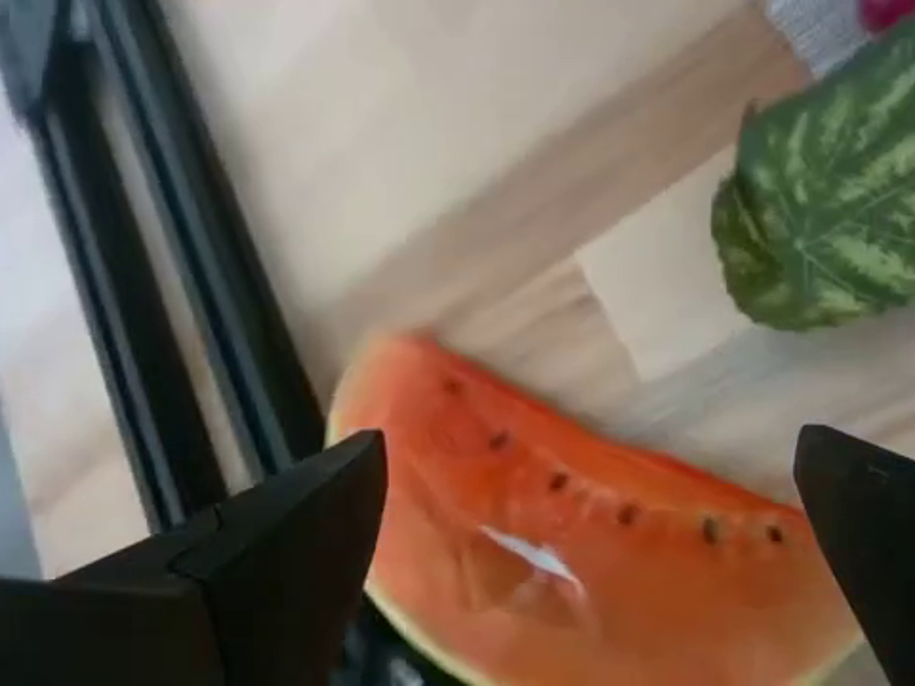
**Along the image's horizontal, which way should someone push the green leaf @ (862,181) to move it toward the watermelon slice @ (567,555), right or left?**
left

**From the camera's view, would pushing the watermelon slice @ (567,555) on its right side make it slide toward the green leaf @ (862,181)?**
no

